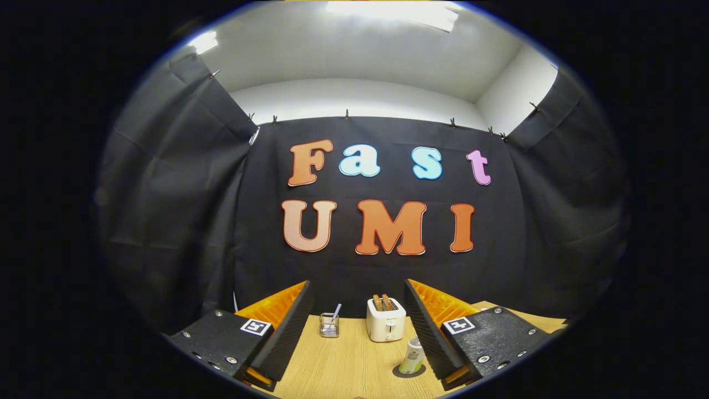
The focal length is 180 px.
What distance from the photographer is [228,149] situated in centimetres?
79.9

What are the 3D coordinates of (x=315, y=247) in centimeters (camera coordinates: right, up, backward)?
(-20.1, -21.6, -79.4)

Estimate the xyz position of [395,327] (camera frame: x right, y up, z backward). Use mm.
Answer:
(119, -454, -458)

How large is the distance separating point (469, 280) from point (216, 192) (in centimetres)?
141.1

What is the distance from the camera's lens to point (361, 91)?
184.1 cm

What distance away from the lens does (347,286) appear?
746mm

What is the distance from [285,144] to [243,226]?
0.61 metres

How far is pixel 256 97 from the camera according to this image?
174.2 centimetres

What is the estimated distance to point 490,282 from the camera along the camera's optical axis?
2.489ft

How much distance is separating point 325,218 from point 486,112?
2859 mm

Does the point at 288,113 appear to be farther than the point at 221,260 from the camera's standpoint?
Yes

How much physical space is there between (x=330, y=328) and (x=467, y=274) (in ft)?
2.41

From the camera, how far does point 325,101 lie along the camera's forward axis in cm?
173.1

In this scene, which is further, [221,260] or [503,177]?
[503,177]

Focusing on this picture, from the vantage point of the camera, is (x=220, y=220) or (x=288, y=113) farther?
(x=288, y=113)

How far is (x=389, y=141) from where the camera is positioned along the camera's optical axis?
1016 millimetres

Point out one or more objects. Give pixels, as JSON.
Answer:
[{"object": "bottle", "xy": [412, 355]}]

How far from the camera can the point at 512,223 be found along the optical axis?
2.861 feet
